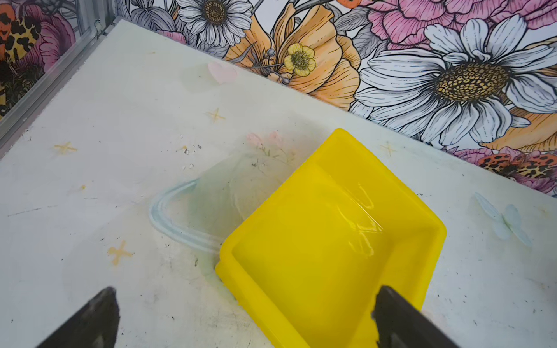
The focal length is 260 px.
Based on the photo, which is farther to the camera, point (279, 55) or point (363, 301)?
point (279, 55)

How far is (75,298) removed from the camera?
0.230 metres

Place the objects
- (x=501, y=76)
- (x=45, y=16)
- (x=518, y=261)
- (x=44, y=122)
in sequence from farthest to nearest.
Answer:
(x=518, y=261) > (x=501, y=76) > (x=45, y=16) > (x=44, y=122)

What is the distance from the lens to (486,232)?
0.514 meters

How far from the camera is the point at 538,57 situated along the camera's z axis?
0.442 meters

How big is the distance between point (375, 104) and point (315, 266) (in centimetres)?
33.8

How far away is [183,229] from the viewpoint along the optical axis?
0.973ft

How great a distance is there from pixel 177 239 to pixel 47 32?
13.41 inches

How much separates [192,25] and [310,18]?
0.681 feet

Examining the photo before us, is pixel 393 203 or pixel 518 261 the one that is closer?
pixel 393 203

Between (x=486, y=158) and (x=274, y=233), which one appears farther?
(x=486, y=158)

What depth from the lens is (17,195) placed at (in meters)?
0.242

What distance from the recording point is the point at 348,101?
0.536m

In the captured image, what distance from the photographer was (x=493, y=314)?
43.1 cm

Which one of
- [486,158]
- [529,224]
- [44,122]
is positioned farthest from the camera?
[486,158]

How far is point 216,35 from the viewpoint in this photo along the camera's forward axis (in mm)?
454

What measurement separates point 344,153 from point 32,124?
396 mm

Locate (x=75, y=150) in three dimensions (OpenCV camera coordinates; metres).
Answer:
(-0.241, -0.026, 0.284)

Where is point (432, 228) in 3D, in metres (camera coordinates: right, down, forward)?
(0.192, 0.062, 0.363)

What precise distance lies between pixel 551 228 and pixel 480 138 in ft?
0.705

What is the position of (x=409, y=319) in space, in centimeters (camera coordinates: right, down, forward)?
(3.8, 4.0, 8.6)

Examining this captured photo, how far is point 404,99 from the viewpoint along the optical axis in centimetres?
52.2

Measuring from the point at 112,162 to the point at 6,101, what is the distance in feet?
0.573
